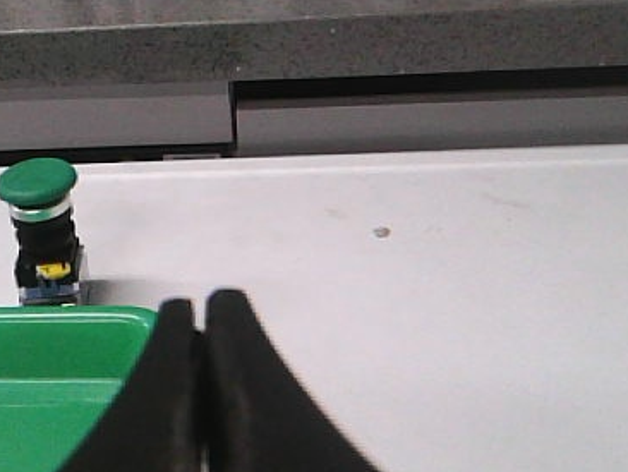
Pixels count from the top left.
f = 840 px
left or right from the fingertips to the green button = Left
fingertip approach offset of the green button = 259 millimetres
